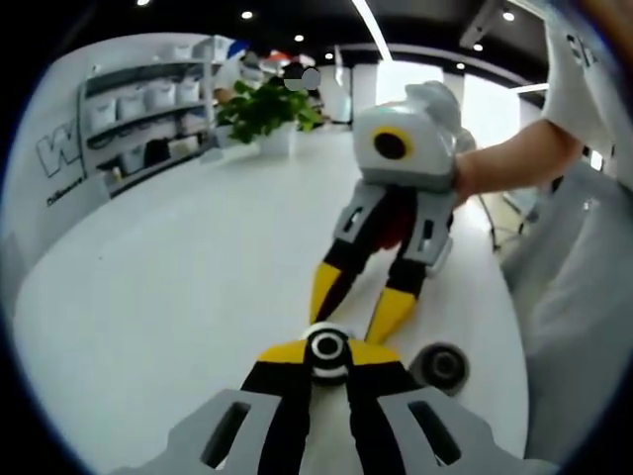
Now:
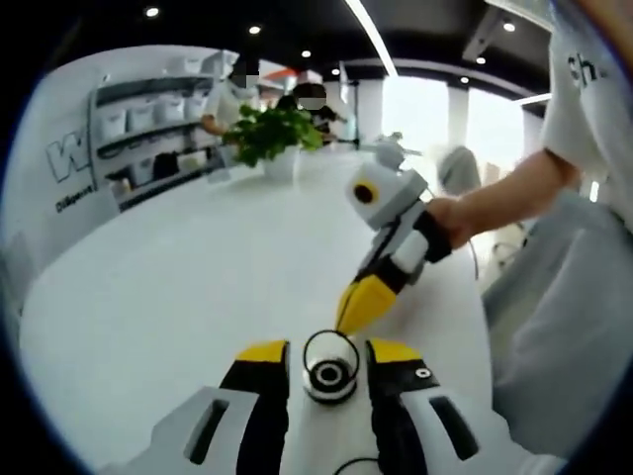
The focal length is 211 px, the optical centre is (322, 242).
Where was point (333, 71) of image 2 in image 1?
[327, 55]
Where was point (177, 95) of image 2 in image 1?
[167, 81]
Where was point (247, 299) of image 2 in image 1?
[248, 272]
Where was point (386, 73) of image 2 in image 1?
[380, 58]
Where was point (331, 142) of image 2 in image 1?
[325, 123]
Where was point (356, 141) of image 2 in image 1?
[350, 122]
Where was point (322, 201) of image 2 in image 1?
[323, 174]
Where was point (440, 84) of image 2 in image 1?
[436, 70]
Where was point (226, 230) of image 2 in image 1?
[221, 204]
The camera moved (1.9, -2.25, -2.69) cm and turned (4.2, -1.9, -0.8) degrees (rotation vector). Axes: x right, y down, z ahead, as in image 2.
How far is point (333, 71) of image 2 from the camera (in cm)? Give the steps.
In image 1: (327, 55)
Lens distortion: too large to triangulate
Depth by eye: about 390.4 cm
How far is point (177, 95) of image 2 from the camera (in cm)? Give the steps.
In image 1: (167, 81)
Lens distortion: too large to triangulate
Depth by eye: about 163.0 cm
